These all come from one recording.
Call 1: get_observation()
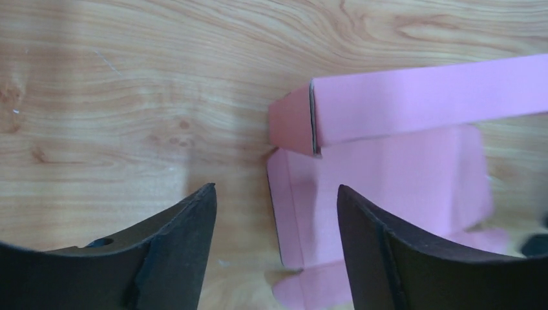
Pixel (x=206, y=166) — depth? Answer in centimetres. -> 16.6 centimeters.
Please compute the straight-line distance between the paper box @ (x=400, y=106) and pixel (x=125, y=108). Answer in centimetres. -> 14.5 centimeters.
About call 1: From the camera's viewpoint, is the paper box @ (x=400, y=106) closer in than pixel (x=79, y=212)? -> Yes.
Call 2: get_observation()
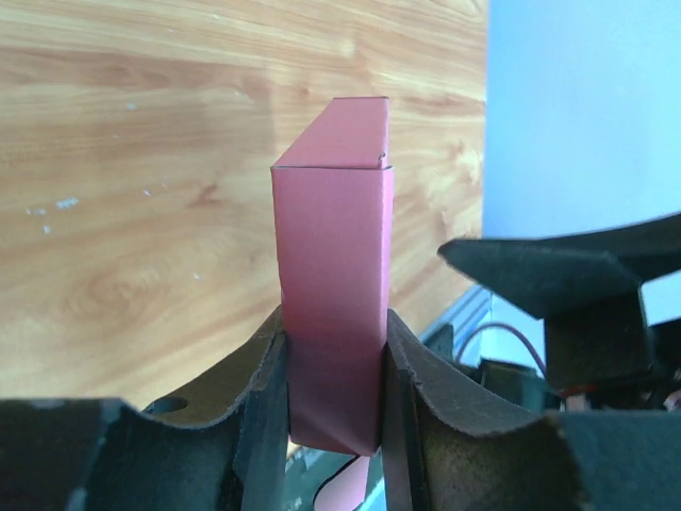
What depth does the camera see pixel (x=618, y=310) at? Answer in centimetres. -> 21.2 centimeters.
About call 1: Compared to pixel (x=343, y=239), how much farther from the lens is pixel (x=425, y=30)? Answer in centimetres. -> 6.0 centimeters.
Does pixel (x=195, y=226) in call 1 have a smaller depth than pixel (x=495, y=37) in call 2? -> Yes.
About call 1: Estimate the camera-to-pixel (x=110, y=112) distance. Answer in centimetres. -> 15.8 centimeters.
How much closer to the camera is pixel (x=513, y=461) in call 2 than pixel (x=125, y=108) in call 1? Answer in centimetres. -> 12.1 centimeters.
